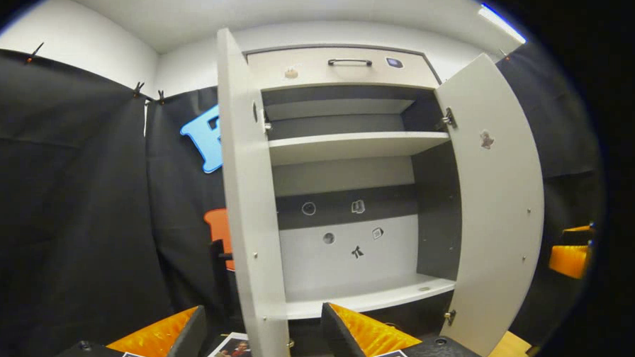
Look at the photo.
### Give the depth of the spot at pixel (431,187) relative to the camera. Give it in centimetres.
roughly 58.3 cm

### So how far is the spot at pixel (396,156) from the spot at pixel (336,215)? Give it in centimetres.
roughly 27.3 cm

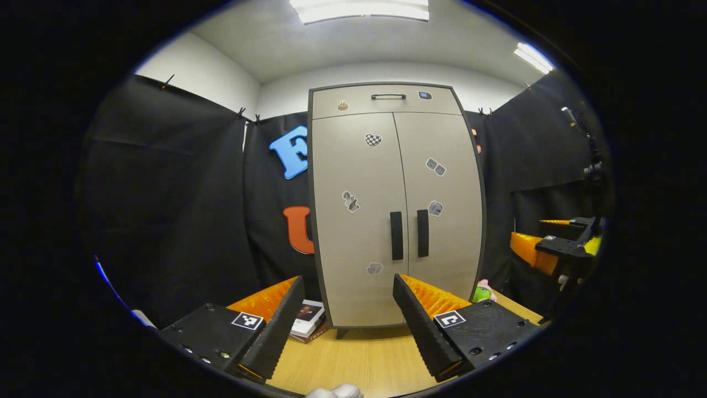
### Give the depth of the spot at pixel (368,331) relative to the camera. Give it in centimetres.
roughly 49.9 cm

### So how far is the spot at pixel (368,331) from the spot at pixel (247,277)? Give it in centimetres.
roughly 72.3 cm

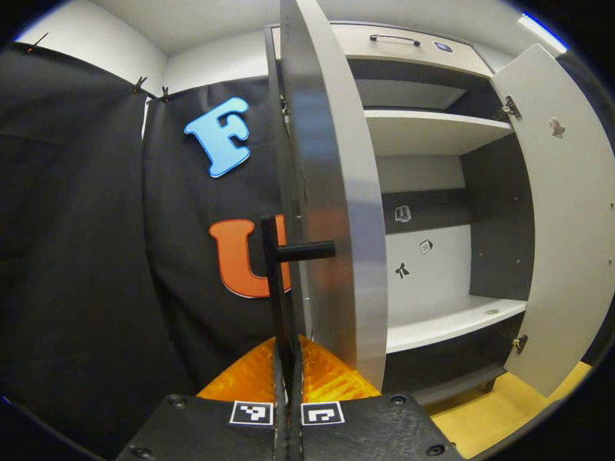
### Give the depth of the spot at pixel (150,379) relative to the camera. Give it in centimetres.
roughly 56.8 cm

### So how far is the spot at pixel (163,184) from the spot at pixel (434,72)? Give it in centimetres.
roughly 85.9 cm

